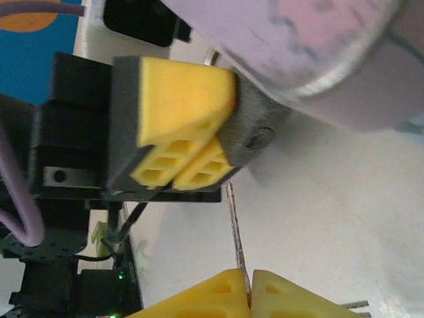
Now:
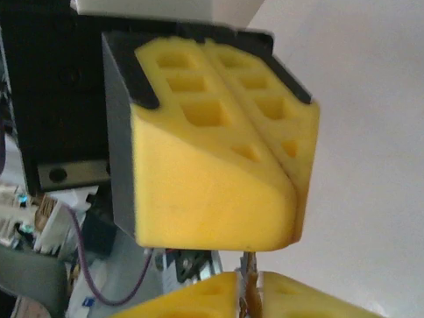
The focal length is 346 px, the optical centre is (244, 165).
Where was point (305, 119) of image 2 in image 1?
moved
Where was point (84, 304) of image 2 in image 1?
out of view
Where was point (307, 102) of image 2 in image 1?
moved
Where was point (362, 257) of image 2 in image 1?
hidden
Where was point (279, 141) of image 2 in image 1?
moved
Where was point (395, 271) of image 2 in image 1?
out of view
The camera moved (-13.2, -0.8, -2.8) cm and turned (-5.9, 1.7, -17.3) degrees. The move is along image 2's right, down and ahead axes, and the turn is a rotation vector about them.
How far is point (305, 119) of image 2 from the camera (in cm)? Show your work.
Same point in image 1: it moved, so can't triangulate
Depth by eye ≈ 8.6 cm
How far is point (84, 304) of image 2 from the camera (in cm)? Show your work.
Same point in image 1: out of view, so can't triangulate
Depth by eye ≈ 72.7 cm
